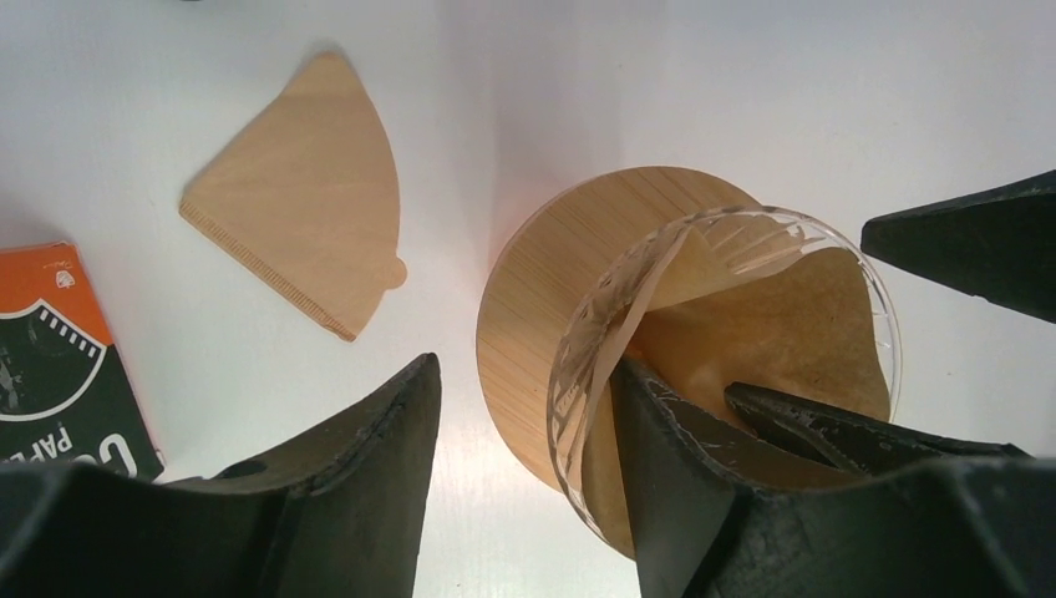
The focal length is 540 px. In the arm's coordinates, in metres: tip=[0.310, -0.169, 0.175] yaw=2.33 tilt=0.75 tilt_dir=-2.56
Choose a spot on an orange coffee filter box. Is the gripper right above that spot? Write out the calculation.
Orange coffee filter box: pixel (71, 417)
Spot straight below the gripper: (512, 343)
Error right in the picture ≈ -0.193 m
Error up in the picture ≈ -0.048 m
Picture right, in the arm's axes = (cos(yaw), sin(yaw)) = (cos(2.33), sin(2.33)) = (-0.688, 0.725)
Picture up, in the arm's axes = (-sin(yaw), cos(yaw)) = (-0.725, -0.688)
Move = error right × picture right + error up × picture up = -0.193 × (-0.688, 0.725) + (-0.048) × (-0.725, -0.688) = (0.168, -0.107) m
New position = tip + move = (0.310, -0.169) + (0.168, -0.107) = (0.478, -0.276) m
Length of the move = √(0.168² + (-0.107)²) = 0.199 m
Lined up (within 0.02 m)? 0.199 ≥ 0.02, so no
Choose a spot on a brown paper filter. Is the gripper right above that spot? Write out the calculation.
Brown paper filter: pixel (292, 199)
Spot straight below the gripper: (512, 343)
Error right in the picture ≈ -0.103 m
Error up in the picture ≈ 0.053 m
Picture right, in the arm's axes = (cos(yaw), sin(yaw)) = (cos(2.33), sin(2.33)) = (-0.688, 0.725)
Picture up, in the arm's axes = (-sin(yaw), cos(yaw)) = (-0.725, -0.688)
Move = error right × picture right + error up × picture up = -0.103 × (-0.688, 0.725) + 0.053 × (-0.725, -0.688) = (0.032, -0.111) m
New position = tip + move = (0.310, -0.169) + (0.032, -0.111) = (0.342, -0.280) m
Length of the move = √(0.032² + (-0.111)²) = 0.116 m
Lined up (within 0.02 m)? 0.116 ≥ 0.02, so no
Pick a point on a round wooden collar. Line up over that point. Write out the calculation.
Round wooden collar: pixel (592, 223)
Spot straight below the gripper: (512, 343)
Error right in the picture ≈ 0.026 m
Error up in the picture ≈ 0.039 m
Picture right, in the arm's axes = (cos(yaw), sin(yaw)) = (cos(2.33), sin(2.33)) = (-0.688, 0.725)
Picture up, in the arm's axes = (-sin(yaw), cos(yaw)) = (-0.725, -0.688)
Move = error right × picture right + error up × picture up = 0.026 × (-0.688, 0.725) + 0.039 × (-0.725, -0.688) = (-0.046, -0.008) m
New position = tip + move = (0.310, -0.169) + (-0.046, -0.008) = (0.264, -0.177) m
Length of the move = √((-0.046)² + (-0.008)²) = 0.047 m
Lined up before moving (within 0.02 m)? 0.047 ≥ 0.02, so no
